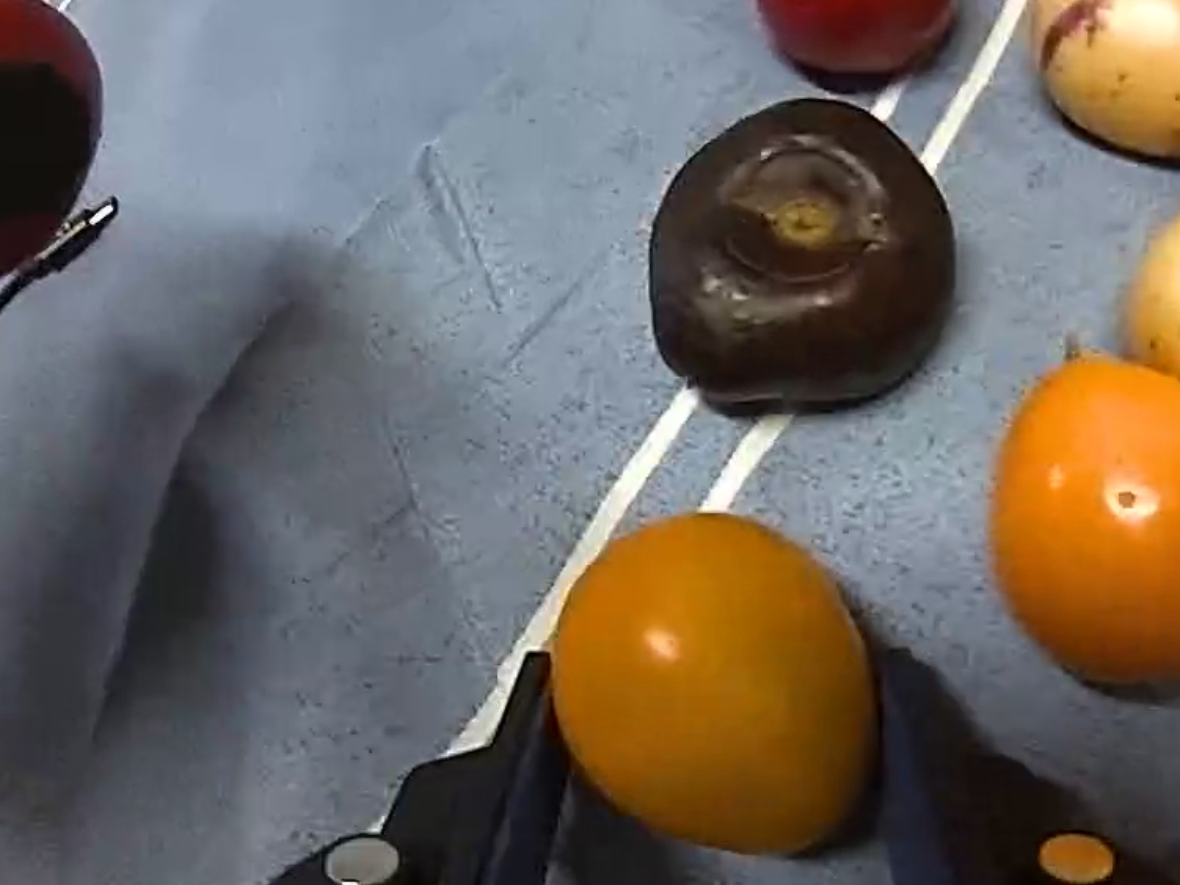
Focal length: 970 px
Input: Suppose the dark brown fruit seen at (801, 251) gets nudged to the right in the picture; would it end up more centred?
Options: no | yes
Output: no
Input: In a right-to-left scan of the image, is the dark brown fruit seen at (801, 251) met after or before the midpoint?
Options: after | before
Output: before
